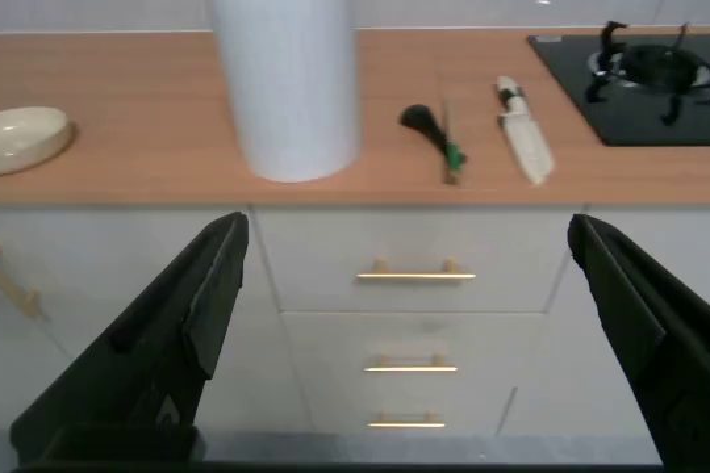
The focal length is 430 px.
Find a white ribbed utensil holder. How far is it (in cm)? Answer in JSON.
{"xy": [284, 84], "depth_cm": 38.4}
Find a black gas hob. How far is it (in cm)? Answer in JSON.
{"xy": [677, 79], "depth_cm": 62.4}
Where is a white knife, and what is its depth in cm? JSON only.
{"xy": [525, 128], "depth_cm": 51.8}
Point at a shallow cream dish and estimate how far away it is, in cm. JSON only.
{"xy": [7, 138], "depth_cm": 53.7}
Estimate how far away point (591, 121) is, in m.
0.546
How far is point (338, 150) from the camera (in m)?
0.455
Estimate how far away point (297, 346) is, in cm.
67.2
